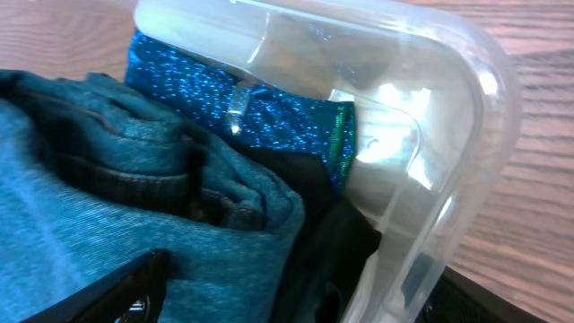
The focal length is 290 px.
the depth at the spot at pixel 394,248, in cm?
About 20.6 centimetres.
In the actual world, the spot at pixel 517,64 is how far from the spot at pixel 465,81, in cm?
Straight line: 2.7 centimetres.
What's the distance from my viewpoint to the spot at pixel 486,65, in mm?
Roughly 176 millimetres.
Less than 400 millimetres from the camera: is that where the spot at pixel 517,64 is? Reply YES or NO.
YES
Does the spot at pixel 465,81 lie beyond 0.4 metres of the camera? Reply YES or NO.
NO
